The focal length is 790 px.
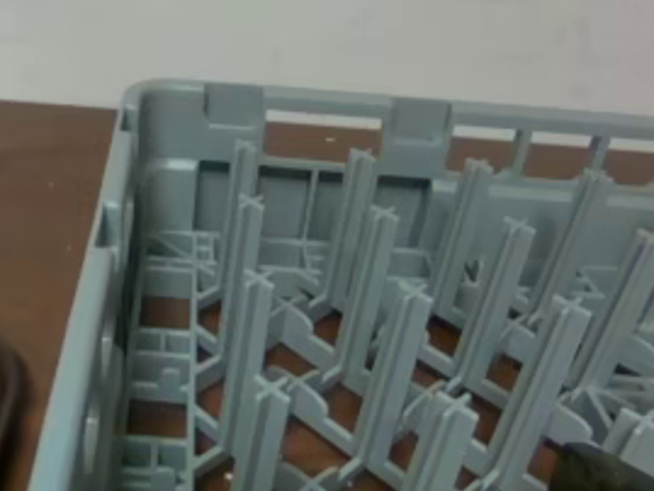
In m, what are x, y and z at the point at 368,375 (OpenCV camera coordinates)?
(0.016, 0.057, 0.362)

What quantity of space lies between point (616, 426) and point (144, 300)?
211mm

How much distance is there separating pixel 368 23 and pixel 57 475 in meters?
0.478

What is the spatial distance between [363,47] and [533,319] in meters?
0.270

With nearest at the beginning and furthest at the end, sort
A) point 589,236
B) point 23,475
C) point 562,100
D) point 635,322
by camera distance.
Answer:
1. point 23,475
2. point 635,322
3. point 589,236
4. point 562,100

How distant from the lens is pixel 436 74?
621 mm

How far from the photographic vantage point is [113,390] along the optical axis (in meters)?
0.262

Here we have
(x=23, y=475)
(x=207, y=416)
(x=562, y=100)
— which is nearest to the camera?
(x=23, y=475)

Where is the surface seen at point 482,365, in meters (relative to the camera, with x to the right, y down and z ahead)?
(0.065, 0.053, 0.374)

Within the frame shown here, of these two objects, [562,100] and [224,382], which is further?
[562,100]

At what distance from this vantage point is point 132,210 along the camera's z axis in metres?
0.346

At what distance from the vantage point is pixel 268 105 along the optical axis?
400mm

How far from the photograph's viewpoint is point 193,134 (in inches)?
15.70

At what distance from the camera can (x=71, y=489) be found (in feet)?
0.586

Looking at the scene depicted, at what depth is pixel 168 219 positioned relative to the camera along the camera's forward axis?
1.372ft

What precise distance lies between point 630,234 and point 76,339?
33.7 centimetres

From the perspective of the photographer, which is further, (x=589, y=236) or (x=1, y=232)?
(x=589, y=236)

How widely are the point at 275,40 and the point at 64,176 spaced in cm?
19.3

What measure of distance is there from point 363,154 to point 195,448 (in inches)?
6.61

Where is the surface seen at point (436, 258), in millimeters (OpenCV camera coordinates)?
(53, 7, 432)

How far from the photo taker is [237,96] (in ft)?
1.297

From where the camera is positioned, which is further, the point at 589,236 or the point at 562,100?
the point at 562,100

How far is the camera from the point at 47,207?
459mm
